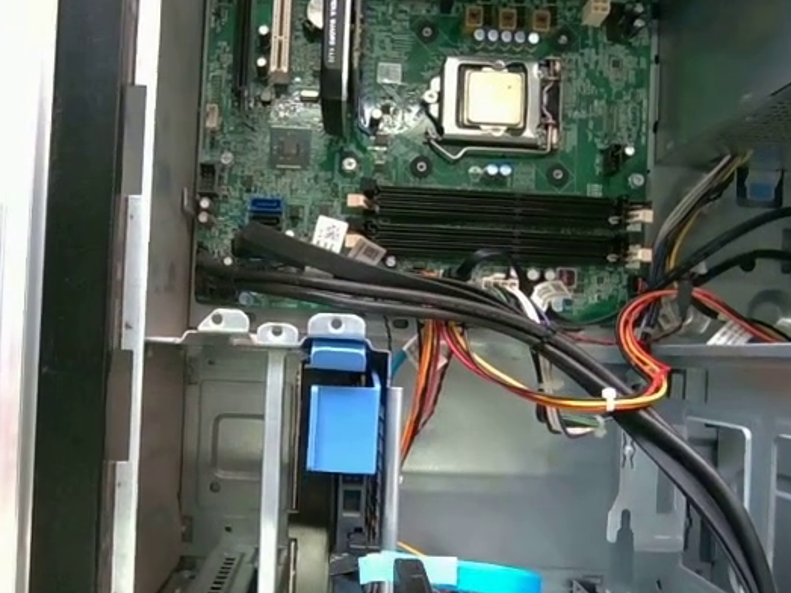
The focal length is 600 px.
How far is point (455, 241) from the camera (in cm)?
31.8
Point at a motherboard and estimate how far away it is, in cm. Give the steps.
Position in the image: (410, 123)
Edge pixels: (200, 133), (647, 149)
Size in pixels = sqrt((647 - 200)**2 + (149 - 133)**2) = 447 px
Physical size ~ 24.6 cm
Distance = focal length * physical size / size in pixels = 600 * 24.6 / 447 = 33.0 cm
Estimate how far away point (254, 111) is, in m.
0.323
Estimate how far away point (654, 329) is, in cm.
31.5
